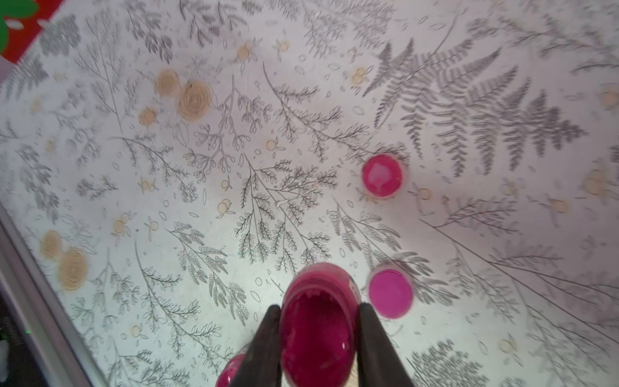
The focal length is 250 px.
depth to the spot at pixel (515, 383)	16 cm
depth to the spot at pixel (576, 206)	16 cm
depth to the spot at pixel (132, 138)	25 cm
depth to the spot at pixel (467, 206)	18 cm
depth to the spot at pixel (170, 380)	22 cm
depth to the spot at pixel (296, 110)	21 cm
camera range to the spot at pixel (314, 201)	20 cm
